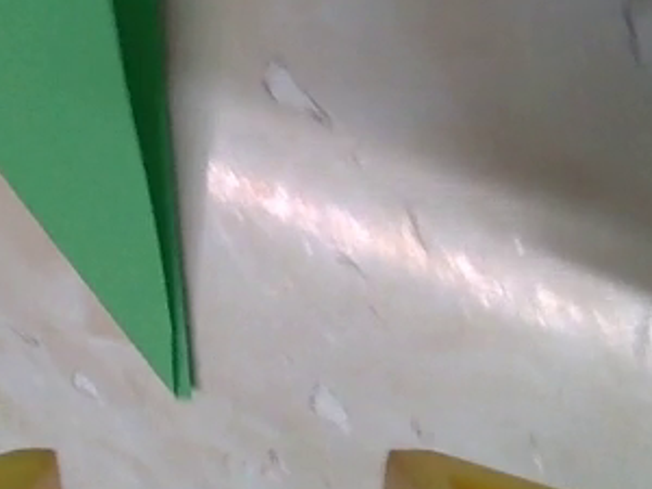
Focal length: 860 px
Report the depth value at the spot at (398, 396). Around 14 cm
Am I right that the spot at (259, 340) is closer to the camera than the spot at (244, 20), or not? Nope
What's the z-distance of the spot at (470, 322) from the camera? Around 13 cm
Estimate the distance between the camera and the spot at (418, 140). Around 12 cm
The spot at (418, 140) from the spot at (244, 20), distance? Around 3 cm
Does the spot at (403, 27) fall at a range of less than 20 cm from the camera? Yep
How far apart, point to point, are the spot at (592, 372) and the spot at (403, 27)? Around 5 cm
So how far away from us is the spot at (592, 372) in this picture? Around 13 cm
